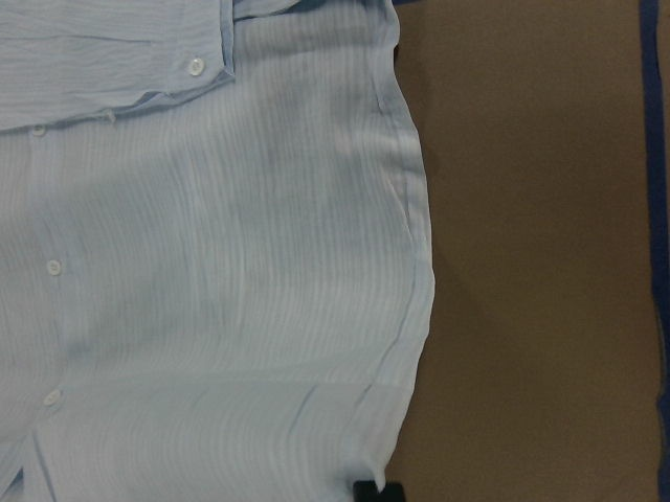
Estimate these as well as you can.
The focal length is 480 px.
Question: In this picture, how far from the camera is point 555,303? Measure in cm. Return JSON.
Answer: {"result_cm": 28.7}

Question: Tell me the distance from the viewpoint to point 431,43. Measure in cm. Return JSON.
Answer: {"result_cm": 30.1}

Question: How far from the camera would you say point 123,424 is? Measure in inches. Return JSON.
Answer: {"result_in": 11.0}

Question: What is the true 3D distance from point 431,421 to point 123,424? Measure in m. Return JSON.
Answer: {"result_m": 0.187}

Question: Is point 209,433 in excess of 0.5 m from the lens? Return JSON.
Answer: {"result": false}

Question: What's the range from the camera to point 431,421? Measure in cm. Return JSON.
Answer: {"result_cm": 30.8}

